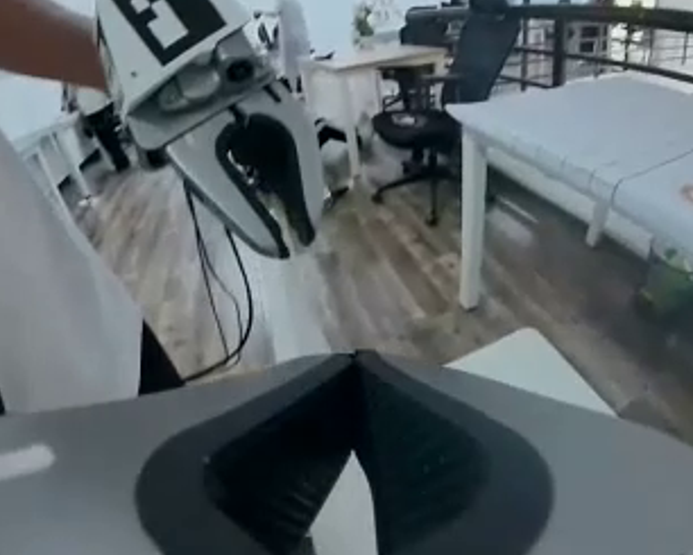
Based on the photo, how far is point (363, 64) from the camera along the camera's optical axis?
1845 millimetres

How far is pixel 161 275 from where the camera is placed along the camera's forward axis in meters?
1.774

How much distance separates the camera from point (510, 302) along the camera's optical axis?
4.197 feet

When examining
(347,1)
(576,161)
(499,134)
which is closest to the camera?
(576,161)

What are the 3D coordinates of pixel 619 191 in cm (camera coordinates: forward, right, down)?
(45.6, 44.8, -11.8)

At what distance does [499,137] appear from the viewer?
69.7cm

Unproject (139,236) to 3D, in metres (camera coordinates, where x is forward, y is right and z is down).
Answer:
(2.126, -1.401, -0.221)

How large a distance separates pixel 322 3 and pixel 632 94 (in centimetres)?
450.9

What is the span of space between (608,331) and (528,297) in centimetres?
32.2

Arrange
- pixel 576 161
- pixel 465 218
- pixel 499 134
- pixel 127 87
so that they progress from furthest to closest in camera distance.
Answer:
1. pixel 465 218
2. pixel 499 134
3. pixel 576 161
4. pixel 127 87

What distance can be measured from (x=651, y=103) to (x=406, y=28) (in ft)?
8.045

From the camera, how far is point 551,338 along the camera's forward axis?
1122 mm

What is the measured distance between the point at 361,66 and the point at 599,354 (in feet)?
6.391

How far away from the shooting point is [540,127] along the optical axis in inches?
25.86

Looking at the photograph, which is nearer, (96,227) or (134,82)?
(134,82)

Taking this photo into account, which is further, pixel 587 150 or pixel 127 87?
pixel 587 150

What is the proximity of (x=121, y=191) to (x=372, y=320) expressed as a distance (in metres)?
2.834

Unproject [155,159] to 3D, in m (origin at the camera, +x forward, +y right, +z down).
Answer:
(0.192, -0.123, -0.070)

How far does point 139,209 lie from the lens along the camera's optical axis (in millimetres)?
2466

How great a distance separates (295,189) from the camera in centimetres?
22.6

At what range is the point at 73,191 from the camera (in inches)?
121.72

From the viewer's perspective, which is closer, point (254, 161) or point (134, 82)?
point (134, 82)

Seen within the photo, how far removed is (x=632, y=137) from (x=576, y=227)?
3.518ft
